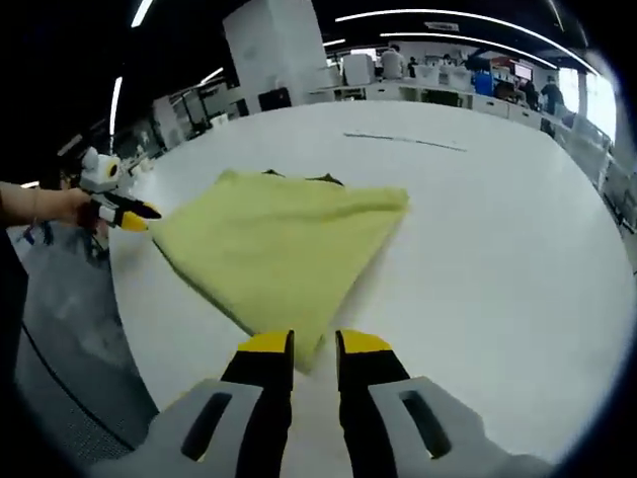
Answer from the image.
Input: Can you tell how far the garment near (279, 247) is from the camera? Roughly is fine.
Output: 9 in.
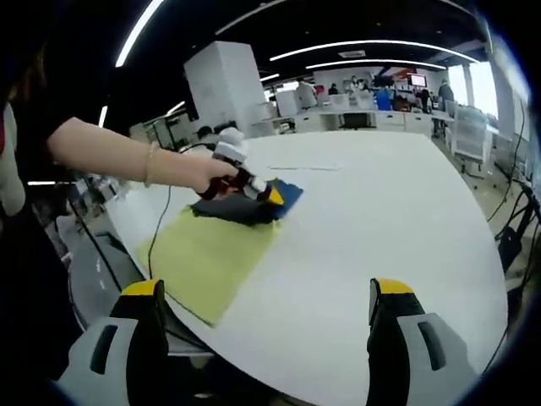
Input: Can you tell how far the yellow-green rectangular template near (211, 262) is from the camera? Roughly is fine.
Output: 13 in.
